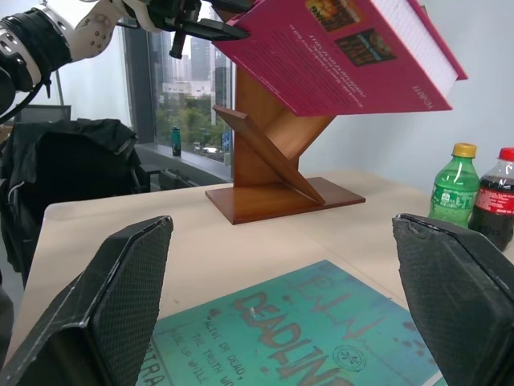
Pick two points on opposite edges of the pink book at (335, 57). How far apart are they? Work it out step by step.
Actual size ~ 26.2 cm
Opposite edges: (230, 57), (454, 57)
Size in the image = 454 - 230 = 224 px
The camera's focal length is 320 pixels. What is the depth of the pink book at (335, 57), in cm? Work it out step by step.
Depth = focal length * actual size / size in the image = 320 * 26.2 / 224 = 37.4 cm
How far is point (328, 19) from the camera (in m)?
0.299
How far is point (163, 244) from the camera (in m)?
0.095
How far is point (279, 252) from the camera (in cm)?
46.4
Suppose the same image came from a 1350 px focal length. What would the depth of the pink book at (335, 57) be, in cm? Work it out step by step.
Depth = focal length * actual size / size in the image = 1350 * 26.2 / 224 = 157.9 cm
